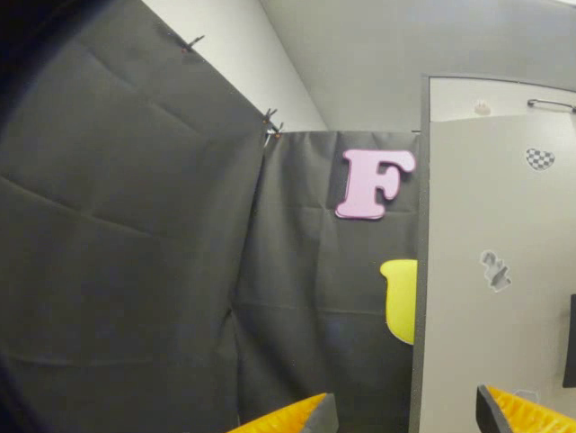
**Question:** Measure the surface at column 485, row 283 to the surface at column 380, row 249, straight line. Use inches. Return JSON.
**Answer:** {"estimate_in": 25.2}

**Question:** Estimate the camera's range to the surface at column 434, row 432. Use inches. Return JSON.
**Answer:** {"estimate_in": 11.1}

**Question:** Let me know the depth of the surface at column 336, row 169. Use inches. Return JSON.
**Answer:** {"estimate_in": 45.7}

**Question:** Estimate the distance between the camera and the surface at column 409, row 247. Use inches. Return JSON.
**Answer:** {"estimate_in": 36.1}

**Question:** Give me the direct distance from the surface at column 288, row 379 to the surface at column 434, row 432. Use inches. Return JSON.
**Answer:** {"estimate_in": 25.6}

**Question:** Work out how far the surface at column 485, row 283 is from the camera's viewpoint. Use inches. Return JSON.
**Answer:** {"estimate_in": 12.2}

**Question:** Check whether the distance from the camera to the surface at column 380, row 249 is below 20 inches. Return JSON.
**Answer:** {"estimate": false}

